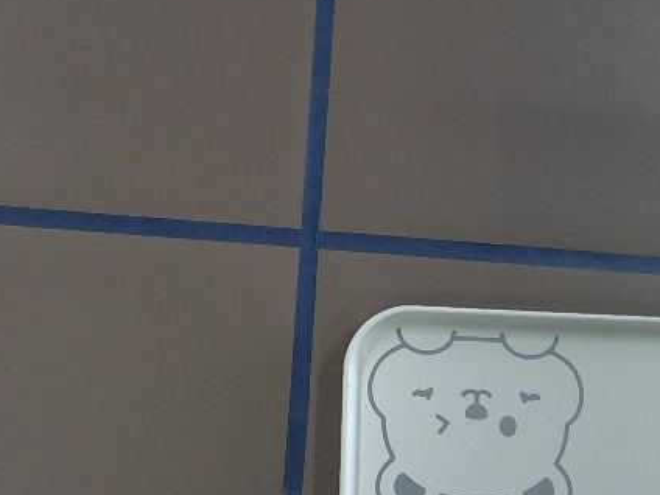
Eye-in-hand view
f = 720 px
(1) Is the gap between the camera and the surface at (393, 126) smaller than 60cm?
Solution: yes
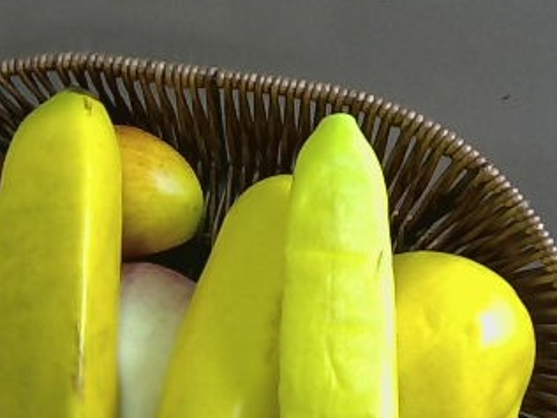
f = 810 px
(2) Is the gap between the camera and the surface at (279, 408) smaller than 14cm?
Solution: no
